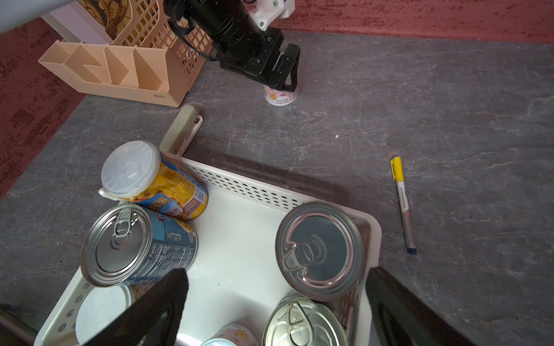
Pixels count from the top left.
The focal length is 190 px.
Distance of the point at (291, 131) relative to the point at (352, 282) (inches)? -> 10.5 in
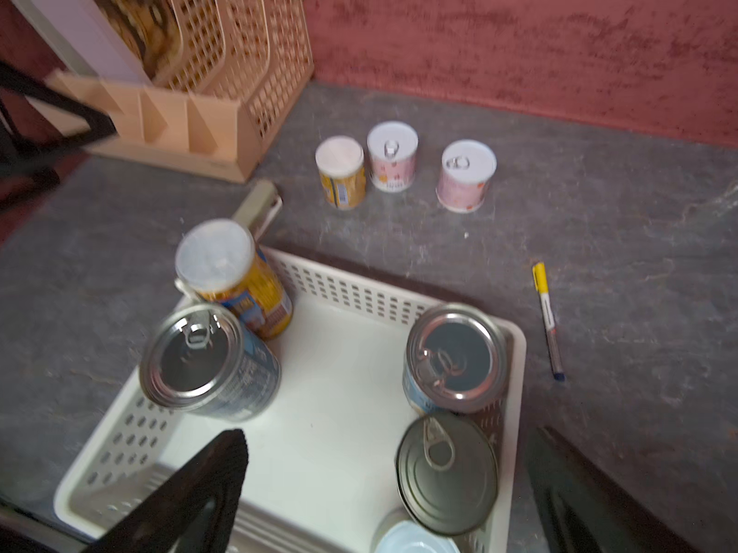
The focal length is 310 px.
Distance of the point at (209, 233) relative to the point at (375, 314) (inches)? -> 7.6 in
